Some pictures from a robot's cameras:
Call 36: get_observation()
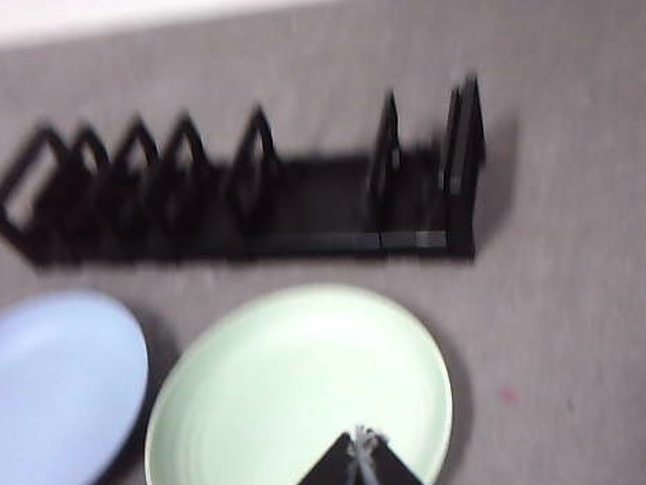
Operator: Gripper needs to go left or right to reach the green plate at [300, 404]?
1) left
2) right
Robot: 1
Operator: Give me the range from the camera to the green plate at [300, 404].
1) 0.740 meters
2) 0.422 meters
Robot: 2
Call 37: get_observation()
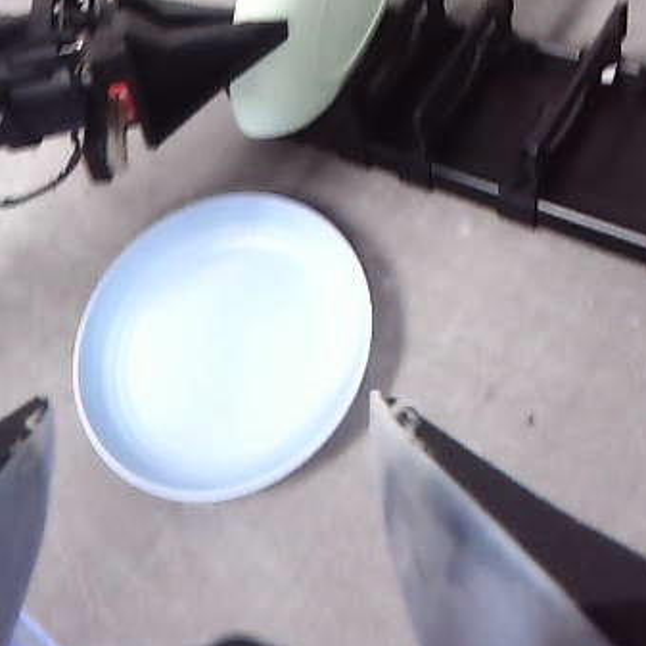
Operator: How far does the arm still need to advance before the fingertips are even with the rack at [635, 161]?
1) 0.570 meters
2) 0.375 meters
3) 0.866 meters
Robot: 2
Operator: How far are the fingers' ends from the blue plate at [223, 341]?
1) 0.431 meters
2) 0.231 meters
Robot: 1
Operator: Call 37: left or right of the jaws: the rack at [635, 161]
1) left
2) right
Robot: 2
